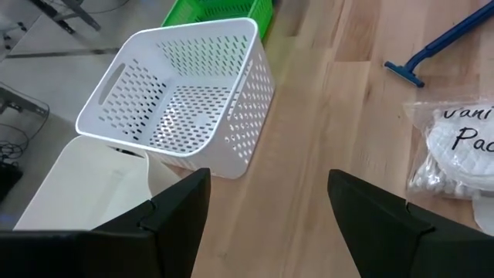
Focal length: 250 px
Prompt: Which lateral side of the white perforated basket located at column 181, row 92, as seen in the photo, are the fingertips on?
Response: Right

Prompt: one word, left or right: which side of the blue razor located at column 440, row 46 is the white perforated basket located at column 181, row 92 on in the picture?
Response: Left

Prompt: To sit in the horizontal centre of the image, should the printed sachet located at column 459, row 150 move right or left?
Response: Left

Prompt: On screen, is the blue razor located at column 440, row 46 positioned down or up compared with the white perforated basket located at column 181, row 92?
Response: Up

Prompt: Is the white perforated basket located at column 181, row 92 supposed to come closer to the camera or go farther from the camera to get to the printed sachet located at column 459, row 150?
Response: Closer

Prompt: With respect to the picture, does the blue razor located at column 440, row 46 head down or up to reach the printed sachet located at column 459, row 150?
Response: Down

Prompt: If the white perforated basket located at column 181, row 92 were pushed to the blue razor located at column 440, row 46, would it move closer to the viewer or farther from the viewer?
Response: Closer

